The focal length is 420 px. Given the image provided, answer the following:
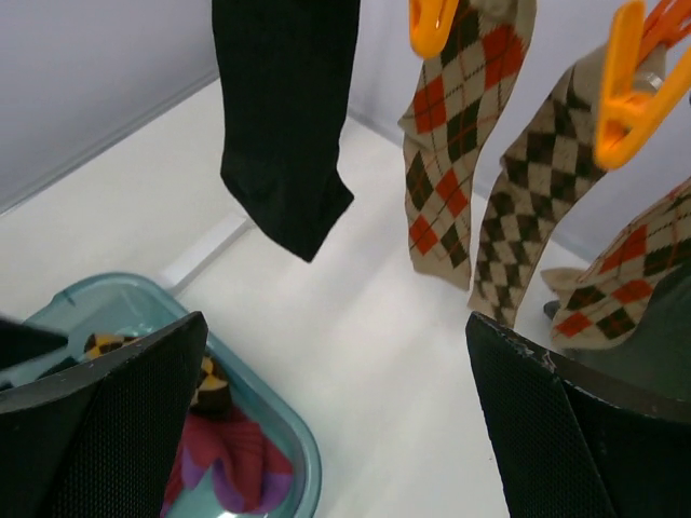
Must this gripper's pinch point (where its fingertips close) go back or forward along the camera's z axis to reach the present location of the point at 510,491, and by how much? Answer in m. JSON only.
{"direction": "back", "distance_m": 0.036}

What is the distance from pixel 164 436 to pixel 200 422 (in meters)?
0.37

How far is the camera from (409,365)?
54.7 cm

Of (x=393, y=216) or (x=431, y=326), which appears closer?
(x=431, y=326)

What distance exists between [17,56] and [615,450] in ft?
2.54

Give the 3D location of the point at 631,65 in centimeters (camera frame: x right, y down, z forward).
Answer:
(12.1, -8.4, 17.7)

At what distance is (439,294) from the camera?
60.2 centimetres

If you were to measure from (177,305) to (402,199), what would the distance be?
381mm

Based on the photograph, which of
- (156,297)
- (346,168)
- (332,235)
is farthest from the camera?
(346,168)

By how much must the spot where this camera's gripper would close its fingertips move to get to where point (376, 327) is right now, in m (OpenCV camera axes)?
(0.045, 0.067, 0.421)

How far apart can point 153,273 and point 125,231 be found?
0.09 metres

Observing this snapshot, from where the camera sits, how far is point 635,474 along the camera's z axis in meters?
0.06

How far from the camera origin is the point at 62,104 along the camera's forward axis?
660 millimetres

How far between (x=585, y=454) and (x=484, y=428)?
483 millimetres

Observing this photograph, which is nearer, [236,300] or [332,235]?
[236,300]

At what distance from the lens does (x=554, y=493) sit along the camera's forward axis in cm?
8.9

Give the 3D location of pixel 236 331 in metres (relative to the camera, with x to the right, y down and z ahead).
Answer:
(-0.141, 0.090, 0.551)

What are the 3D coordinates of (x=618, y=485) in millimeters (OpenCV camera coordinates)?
(44, 36, 68)

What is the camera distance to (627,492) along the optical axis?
6.6cm

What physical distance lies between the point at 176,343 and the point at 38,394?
45 mm

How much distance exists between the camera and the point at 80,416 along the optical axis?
79 millimetres

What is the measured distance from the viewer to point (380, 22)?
63.4cm

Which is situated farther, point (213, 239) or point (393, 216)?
point (393, 216)

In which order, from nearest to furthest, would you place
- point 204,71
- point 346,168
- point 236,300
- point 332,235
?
1. point 236,300
2. point 332,235
3. point 346,168
4. point 204,71

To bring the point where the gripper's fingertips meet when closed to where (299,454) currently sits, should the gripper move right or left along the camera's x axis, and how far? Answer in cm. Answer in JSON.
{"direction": "left", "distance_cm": 4.3}

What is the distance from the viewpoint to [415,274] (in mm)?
616

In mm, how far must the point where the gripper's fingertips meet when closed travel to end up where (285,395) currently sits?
399
